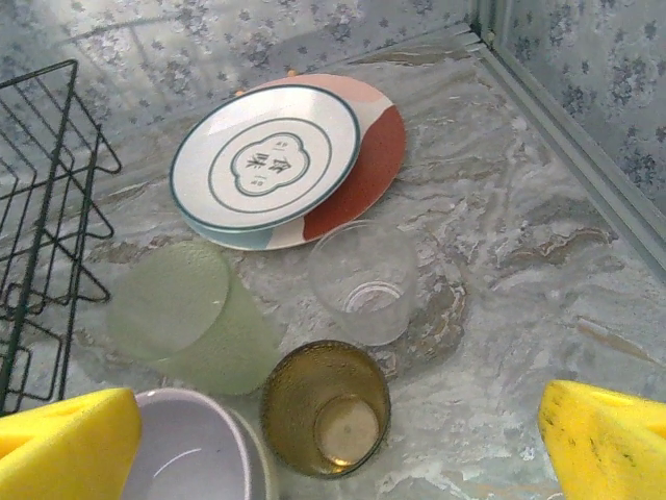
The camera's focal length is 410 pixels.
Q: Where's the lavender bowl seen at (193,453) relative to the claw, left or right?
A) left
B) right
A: A) left
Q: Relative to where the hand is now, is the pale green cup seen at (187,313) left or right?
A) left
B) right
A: A) left
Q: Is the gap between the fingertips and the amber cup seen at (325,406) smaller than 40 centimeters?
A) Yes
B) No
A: A) Yes
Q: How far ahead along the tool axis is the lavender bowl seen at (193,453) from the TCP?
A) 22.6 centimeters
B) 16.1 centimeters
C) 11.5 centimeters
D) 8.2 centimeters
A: C) 11.5 centimeters
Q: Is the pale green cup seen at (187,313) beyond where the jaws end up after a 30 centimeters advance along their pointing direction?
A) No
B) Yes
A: A) No
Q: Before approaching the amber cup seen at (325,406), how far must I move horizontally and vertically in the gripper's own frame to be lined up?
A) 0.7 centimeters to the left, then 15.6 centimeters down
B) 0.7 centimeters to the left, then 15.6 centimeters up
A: A) 0.7 centimeters to the left, then 15.6 centimeters down
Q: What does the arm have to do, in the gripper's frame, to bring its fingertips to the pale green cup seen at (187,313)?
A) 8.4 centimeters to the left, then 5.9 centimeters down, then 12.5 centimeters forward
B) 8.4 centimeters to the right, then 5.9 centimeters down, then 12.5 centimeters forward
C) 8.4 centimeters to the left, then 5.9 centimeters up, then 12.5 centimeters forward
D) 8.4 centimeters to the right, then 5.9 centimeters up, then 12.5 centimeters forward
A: A) 8.4 centimeters to the left, then 5.9 centimeters down, then 12.5 centimeters forward
